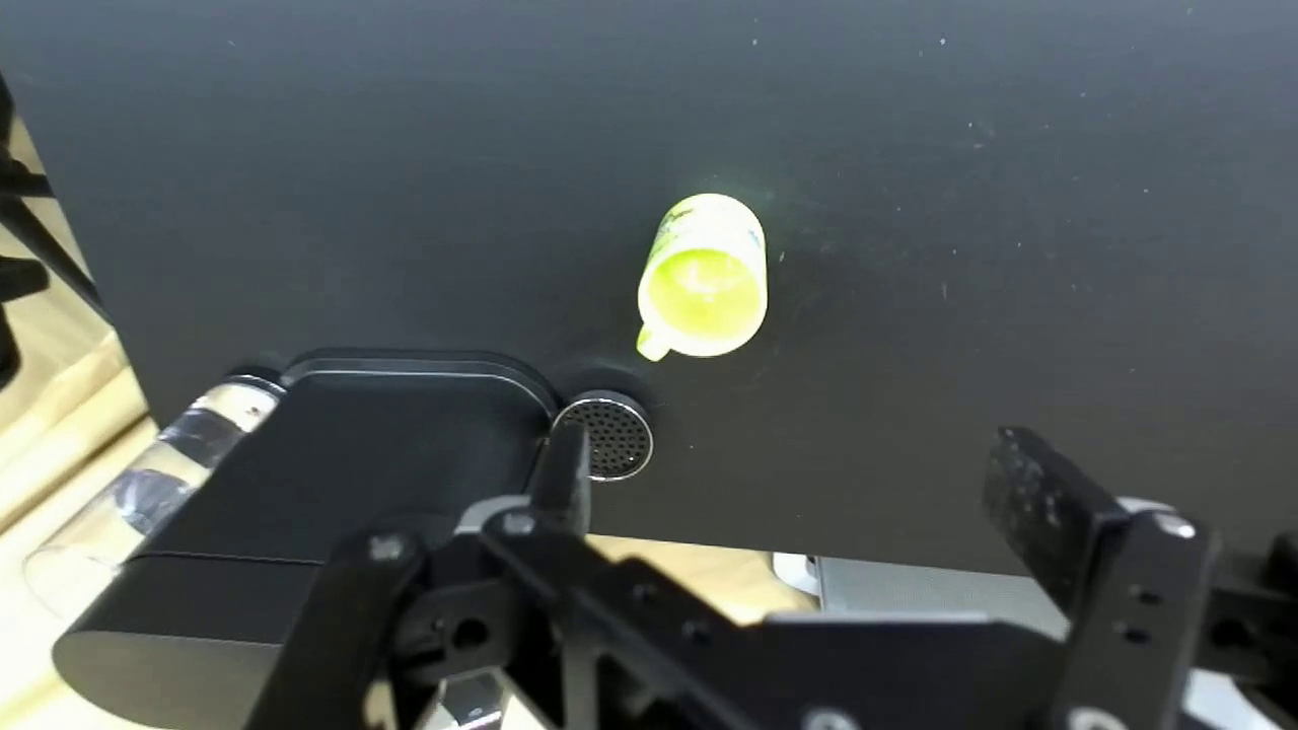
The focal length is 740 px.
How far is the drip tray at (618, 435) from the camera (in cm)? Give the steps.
Actual span: about 9.1 cm
Edge pixels: (589, 391), (635, 475)
Span in the image = sqrt((635 - 589)^2 + (475 - 391)^2) = 96 px
Depth = focal length * actual span / span in the image = 740 * 9.1 / 96 = 70.1 cm
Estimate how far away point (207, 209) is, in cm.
62.0
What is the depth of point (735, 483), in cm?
71.8
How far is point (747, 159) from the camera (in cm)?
54.4
